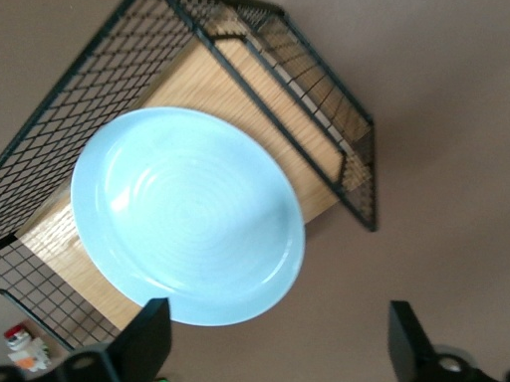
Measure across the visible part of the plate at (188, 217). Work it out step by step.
Real size ≈ 17.3 cm
Edges: (78, 161), (298, 271)
Size in pixels = √((298 - 78)² + (271 - 161)²) = 246 px
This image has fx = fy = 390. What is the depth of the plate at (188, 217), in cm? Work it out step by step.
Depth = focal length · real size / size in pixels = 390 · 17.3 / 246 = 27.4 cm
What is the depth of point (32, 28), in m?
0.445
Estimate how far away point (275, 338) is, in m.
0.555
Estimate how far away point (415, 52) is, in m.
0.394
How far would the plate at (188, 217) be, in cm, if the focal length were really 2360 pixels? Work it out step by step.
Depth = focal length · real size / size in pixels = 2360 · 17.3 / 246 = 166.0 cm
